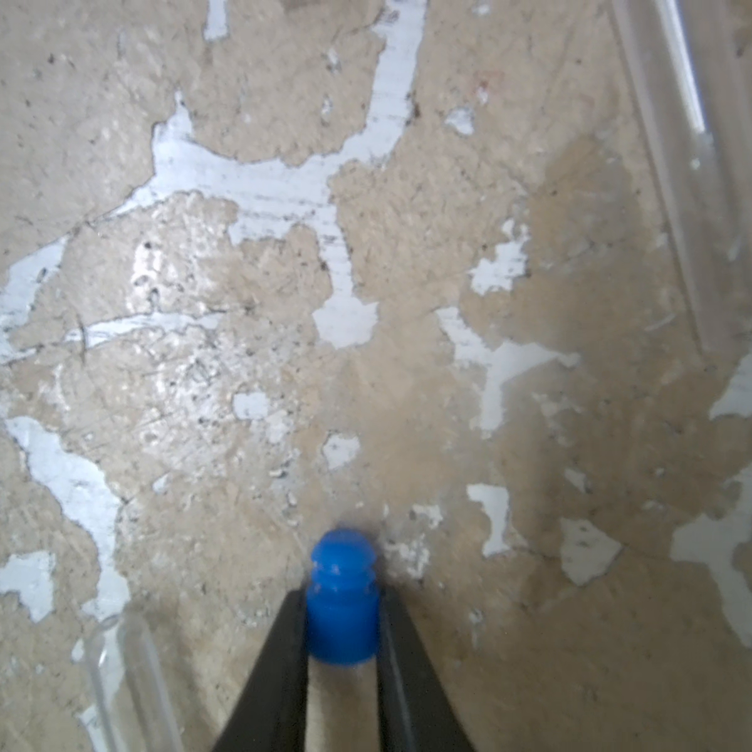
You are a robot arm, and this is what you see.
Give your best guess for how wide the blue stopper at (343, 591) is. Tell me briefly.
The real width of the blue stopper at (343, 591) is roughly 0.6 inches.
